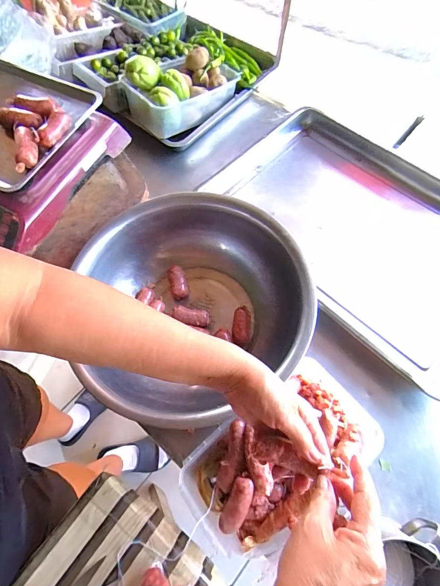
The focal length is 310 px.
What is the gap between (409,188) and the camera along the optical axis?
65.2 cm

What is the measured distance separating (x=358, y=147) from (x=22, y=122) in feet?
2.152

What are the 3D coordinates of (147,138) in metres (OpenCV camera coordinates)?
(-0.170, -0.364, 0.738)

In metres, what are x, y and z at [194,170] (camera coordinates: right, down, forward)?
(-0.060, -0.285, 0.730)

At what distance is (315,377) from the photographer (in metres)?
0.476

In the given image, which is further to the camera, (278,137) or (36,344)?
(278,137)

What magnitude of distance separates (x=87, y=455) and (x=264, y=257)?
95.1cm

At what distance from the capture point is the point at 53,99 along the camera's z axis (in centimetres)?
52.8

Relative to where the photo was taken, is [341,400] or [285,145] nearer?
[341,400]

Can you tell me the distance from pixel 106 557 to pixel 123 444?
0.706 m

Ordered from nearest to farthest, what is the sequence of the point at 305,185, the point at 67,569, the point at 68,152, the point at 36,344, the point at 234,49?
the point at 36,344 → the point at 67,569 → the point at 68,152 → the point at 305,185 → the point at 234,49

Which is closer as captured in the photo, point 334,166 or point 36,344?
point 36,344

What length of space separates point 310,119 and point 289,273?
438 mm

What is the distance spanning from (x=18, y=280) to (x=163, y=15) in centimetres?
90.6

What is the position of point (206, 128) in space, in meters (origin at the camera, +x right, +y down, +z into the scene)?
(-0.031, -0.386, 0.736)

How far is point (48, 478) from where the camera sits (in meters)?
0.526

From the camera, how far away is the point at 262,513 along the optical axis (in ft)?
1.375

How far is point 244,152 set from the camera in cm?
68.7

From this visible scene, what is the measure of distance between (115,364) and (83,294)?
2.96 inches

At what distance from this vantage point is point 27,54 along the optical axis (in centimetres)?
65.4

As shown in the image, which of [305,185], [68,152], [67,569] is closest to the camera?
[67,569]

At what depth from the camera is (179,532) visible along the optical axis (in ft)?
1.421

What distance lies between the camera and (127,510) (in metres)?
0.411
